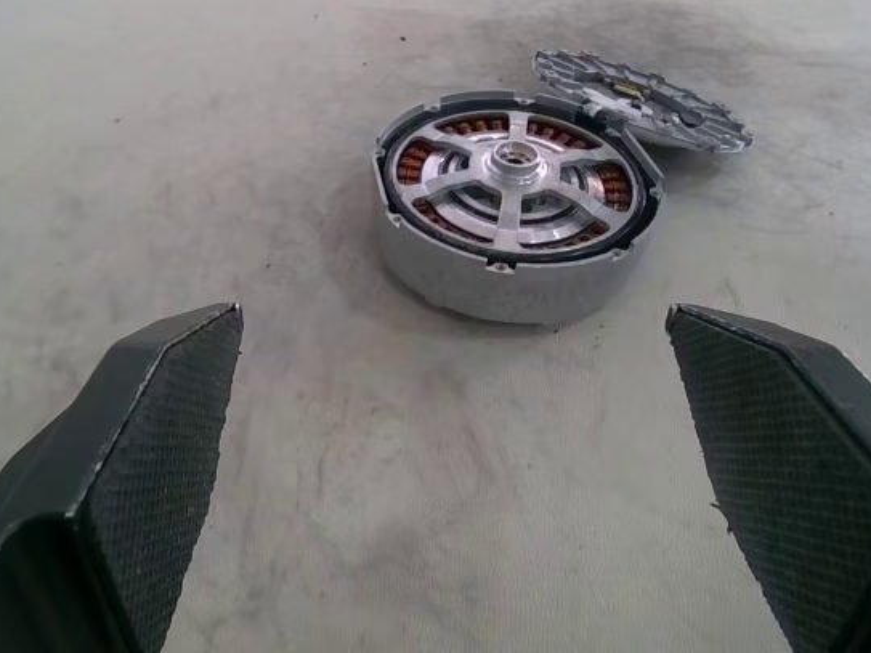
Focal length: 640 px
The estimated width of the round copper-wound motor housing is 3.4 in.
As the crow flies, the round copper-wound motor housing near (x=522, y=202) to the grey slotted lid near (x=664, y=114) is 3.6 in.
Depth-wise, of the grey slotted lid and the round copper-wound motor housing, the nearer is the round copper-wound motor housing.
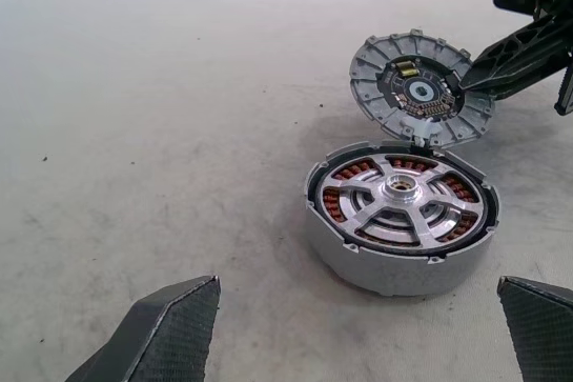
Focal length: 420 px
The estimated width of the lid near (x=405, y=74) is 3.5 in.
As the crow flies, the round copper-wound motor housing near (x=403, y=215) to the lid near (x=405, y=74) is 3.9 in.
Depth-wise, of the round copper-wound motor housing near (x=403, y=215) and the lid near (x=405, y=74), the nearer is the round copper-wound motor housing.
